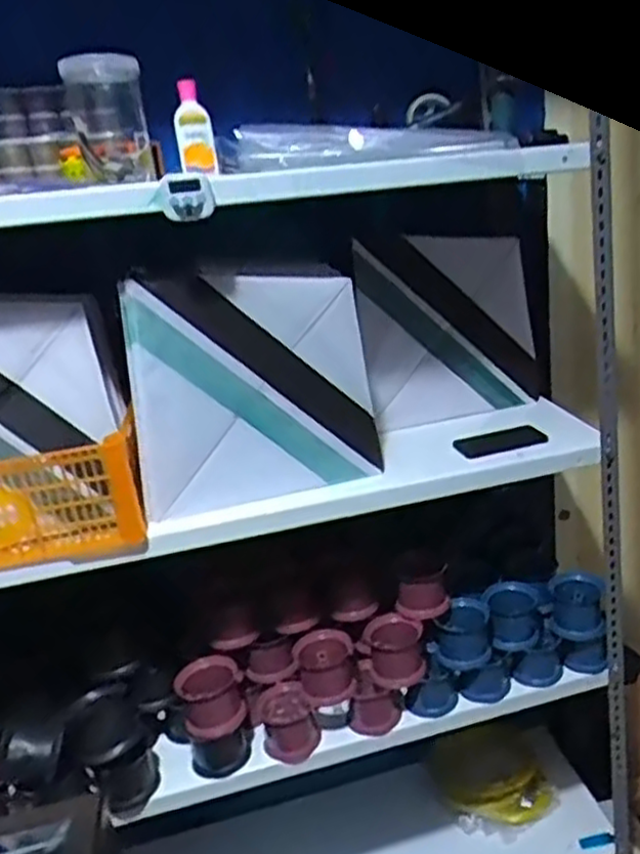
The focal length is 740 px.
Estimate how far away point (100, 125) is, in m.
0.93
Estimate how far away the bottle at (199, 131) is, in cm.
102.3
